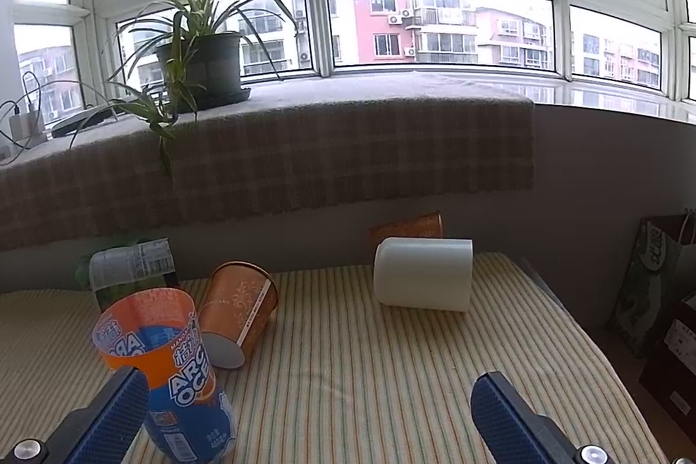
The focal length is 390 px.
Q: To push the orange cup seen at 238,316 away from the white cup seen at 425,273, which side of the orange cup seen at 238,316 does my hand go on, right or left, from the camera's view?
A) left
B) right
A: B)
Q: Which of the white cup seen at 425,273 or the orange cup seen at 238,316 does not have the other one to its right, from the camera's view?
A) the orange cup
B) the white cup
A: B)
